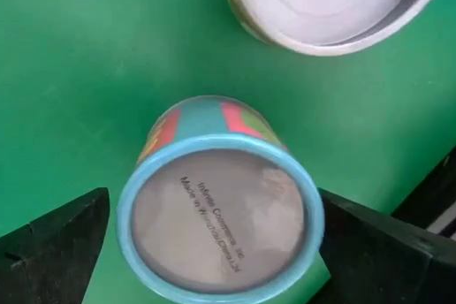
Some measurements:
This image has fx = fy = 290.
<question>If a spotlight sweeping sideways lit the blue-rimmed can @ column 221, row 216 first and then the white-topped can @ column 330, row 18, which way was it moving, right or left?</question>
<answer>right</answer>
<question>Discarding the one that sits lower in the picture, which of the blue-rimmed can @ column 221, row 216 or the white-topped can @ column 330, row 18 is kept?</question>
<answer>the white-topped can</answer>
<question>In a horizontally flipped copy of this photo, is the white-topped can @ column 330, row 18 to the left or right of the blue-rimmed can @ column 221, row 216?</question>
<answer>left</answer>
